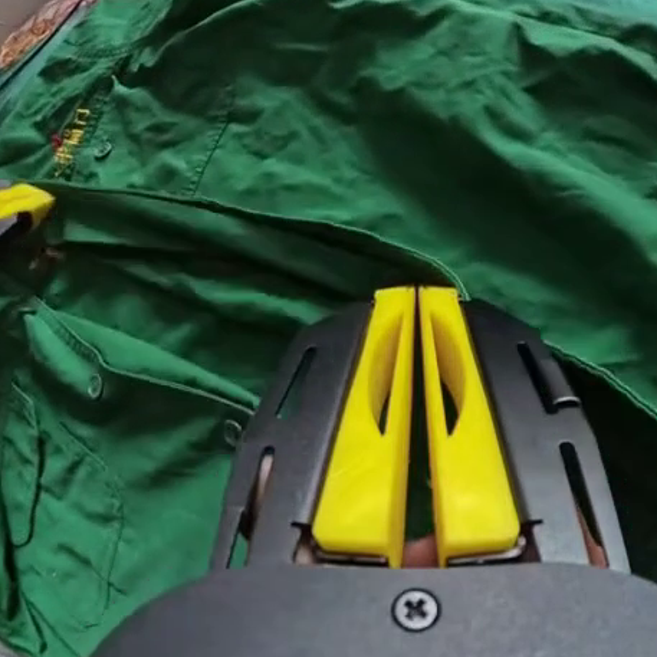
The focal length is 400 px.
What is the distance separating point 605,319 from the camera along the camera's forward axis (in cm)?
18.5

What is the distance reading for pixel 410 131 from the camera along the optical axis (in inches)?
9.71

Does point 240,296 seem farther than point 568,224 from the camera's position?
Yes

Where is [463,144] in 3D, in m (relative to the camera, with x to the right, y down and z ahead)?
(0.079, -0.113, 0.221)

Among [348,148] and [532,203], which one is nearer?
[532,203]

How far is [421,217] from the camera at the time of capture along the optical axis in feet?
0.806

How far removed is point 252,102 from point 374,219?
0.541ft

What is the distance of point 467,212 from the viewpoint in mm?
230

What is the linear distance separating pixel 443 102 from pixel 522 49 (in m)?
0.068

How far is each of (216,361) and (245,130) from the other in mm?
189

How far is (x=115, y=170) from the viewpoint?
372 millimetres

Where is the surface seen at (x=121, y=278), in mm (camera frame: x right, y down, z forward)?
(-188, -42, 345)

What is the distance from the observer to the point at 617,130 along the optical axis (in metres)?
0.191

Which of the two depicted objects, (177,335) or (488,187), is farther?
(177,335)

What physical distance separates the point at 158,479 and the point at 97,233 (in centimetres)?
22.4

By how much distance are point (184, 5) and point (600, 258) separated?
439 millimetres

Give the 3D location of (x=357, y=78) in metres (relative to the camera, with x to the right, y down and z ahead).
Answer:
(0.013, -0.187, 0.270)

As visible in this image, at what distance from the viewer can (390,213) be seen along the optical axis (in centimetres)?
25.6

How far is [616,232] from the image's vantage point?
17.5cm

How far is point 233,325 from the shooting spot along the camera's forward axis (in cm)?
29.0

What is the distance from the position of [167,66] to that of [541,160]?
367mm
